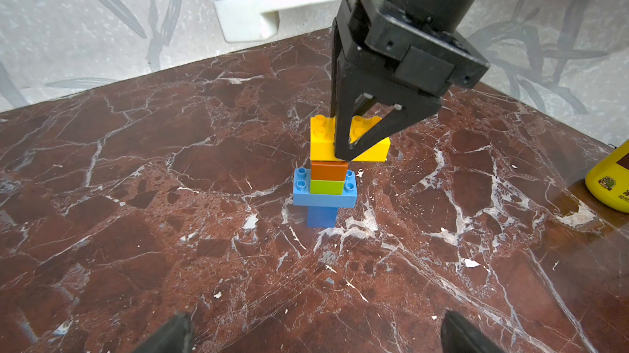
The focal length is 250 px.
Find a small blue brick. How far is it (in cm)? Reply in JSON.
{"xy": [322, 218], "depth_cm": 27.6}
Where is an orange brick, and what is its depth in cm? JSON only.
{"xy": [329, 170], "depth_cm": 21.9}
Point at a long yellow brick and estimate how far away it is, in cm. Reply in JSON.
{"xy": [322, 141], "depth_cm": 20.0}
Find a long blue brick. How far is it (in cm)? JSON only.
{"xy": [301, 198], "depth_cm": 24.7}
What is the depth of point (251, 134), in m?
0.376
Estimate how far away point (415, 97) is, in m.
0.145
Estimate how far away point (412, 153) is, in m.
0.379
